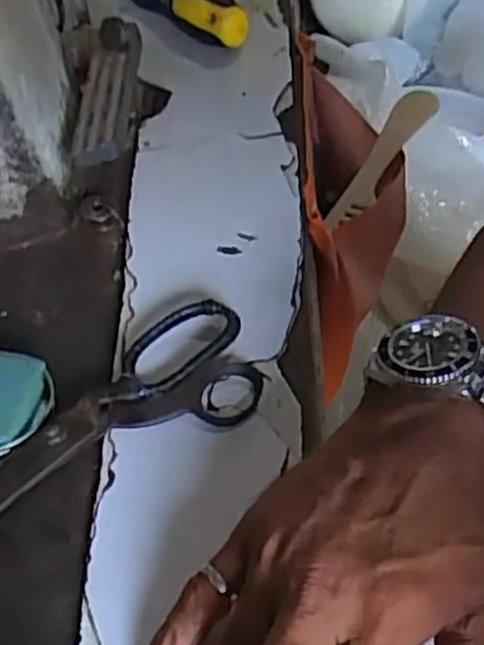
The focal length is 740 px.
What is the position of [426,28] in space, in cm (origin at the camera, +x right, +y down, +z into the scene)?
(39.9, -62.0, 167.6)

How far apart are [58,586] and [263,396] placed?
0.413ft

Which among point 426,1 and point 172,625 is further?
point 426,1

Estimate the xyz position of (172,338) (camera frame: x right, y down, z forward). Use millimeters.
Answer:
(-35, 9, 381)

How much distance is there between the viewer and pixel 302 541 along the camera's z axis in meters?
0.245

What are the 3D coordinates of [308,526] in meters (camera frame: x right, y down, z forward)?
(0.023, 0.071, 0.249)

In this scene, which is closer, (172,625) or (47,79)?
(172,625)

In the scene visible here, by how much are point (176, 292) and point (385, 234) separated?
0.197m

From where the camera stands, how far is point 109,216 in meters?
0.442

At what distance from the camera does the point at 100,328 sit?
40.0 centimetres

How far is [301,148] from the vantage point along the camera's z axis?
48.6cm

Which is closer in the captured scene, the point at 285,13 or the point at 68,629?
the point at 68,629

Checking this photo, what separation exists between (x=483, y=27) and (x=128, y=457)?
148.5 centimetres

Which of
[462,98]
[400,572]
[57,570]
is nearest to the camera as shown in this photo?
[400,572]

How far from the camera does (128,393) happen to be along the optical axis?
354 millimetres

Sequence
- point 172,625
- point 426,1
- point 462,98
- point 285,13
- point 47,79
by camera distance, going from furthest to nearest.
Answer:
point 426,1
point 462,98
point 285,13
point 47,79
point 172,625

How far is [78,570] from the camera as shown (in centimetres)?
30.8

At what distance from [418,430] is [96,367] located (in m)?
0.177

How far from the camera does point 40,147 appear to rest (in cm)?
40.5

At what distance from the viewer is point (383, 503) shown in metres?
0.251

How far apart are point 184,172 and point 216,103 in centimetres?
7.1

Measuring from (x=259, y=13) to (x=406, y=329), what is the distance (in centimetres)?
36.1

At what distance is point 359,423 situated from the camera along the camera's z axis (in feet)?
0.952
